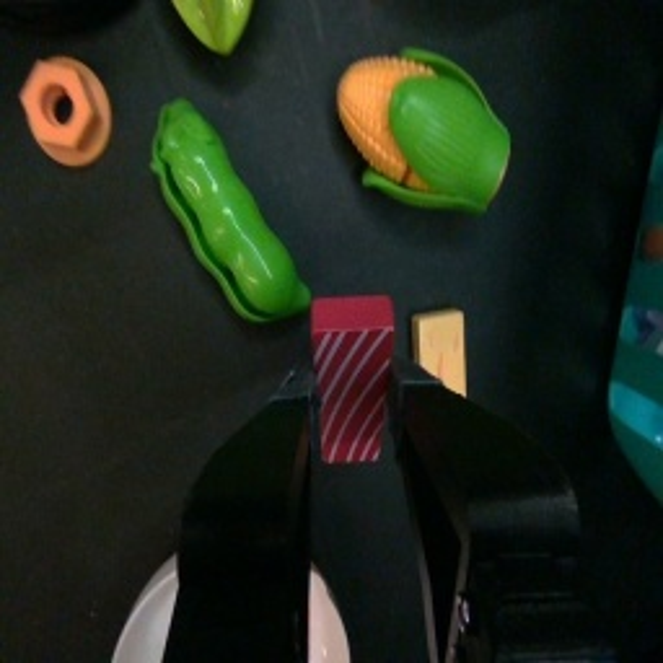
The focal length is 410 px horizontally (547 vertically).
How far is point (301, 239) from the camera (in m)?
0.198
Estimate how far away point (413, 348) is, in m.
0.212
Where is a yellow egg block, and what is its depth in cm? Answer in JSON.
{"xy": [438, 350], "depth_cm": 20.8}
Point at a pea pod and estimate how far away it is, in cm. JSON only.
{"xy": [231, 216], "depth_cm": 16.7}
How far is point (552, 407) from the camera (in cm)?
23.2
